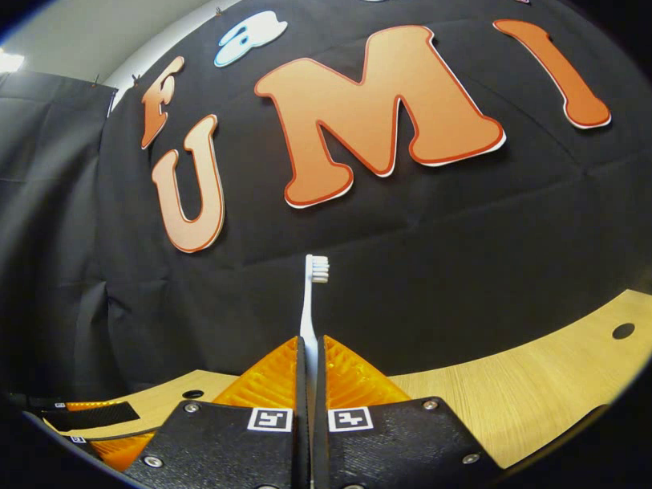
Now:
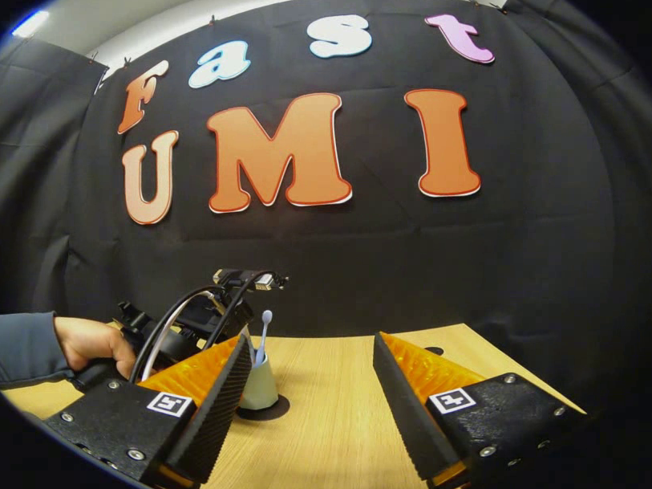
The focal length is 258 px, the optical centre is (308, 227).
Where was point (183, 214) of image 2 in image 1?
[245, 225]
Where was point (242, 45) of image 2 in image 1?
[267, 13]
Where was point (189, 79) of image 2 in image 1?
[214, 61]
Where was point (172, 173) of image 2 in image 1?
[219, 170]
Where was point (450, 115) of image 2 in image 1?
[545, 42]
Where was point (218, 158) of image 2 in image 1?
[284, 129]
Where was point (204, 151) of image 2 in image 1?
[259, 126]
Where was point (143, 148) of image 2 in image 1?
[174, 152]
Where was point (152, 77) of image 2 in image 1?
[168, 76]
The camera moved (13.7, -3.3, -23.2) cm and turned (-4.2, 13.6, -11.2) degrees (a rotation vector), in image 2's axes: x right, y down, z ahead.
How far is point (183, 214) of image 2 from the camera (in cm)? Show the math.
In image 1: (245, 225)
Lens distortion: too large to triangulate
Depth ≈ 65.9 cm
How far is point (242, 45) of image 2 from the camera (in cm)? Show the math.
In image 1: (267, 13)
Lens distortion: too large to triangulate
Depth ≈ 60.5 cm
